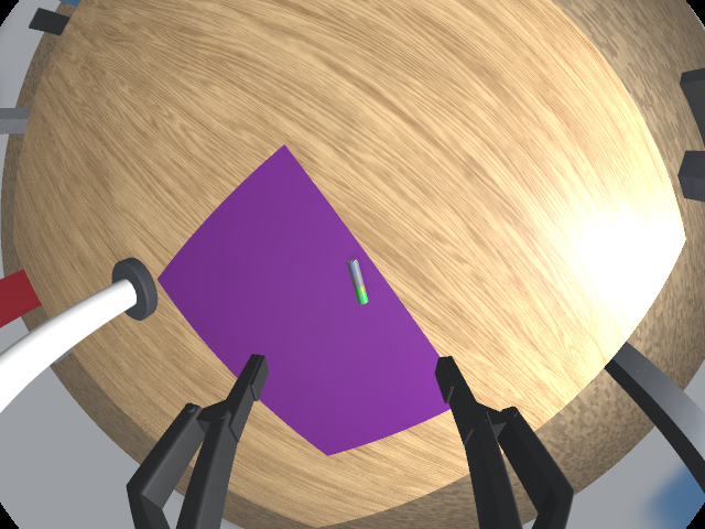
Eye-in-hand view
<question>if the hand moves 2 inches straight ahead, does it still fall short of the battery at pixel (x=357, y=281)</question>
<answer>Yes</answer>
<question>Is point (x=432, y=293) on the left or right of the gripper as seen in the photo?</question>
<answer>Right</answer>
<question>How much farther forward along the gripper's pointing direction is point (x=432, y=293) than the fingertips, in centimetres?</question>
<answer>About 13.1 centimetres</answer>
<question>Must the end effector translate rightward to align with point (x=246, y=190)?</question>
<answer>No</answer>
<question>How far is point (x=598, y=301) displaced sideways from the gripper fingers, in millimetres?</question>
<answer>Right by 328 millimetres</answer>
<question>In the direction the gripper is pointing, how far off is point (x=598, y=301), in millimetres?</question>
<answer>About 110 millimetres</answer>
